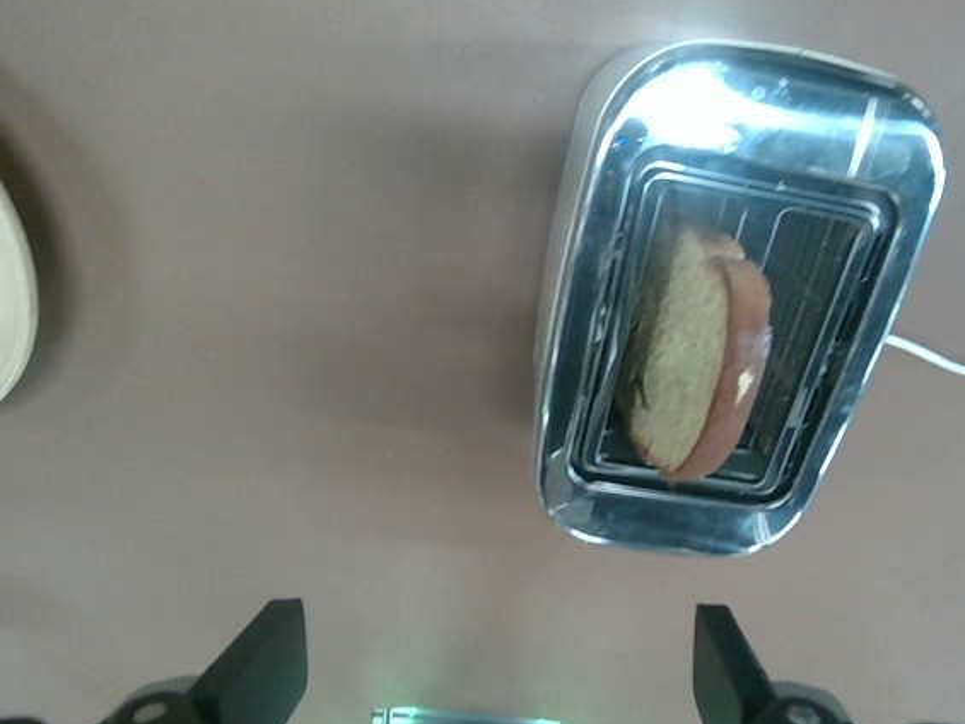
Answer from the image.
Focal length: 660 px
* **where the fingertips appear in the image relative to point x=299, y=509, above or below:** below
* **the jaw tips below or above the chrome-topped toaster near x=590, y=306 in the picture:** below
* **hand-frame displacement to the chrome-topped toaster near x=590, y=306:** right: 30 millimeters, up: 76 millimeters, forward: 150 millimeters
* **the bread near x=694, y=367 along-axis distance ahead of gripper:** 115 millimeters
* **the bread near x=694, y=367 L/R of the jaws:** right
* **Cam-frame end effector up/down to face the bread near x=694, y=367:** up
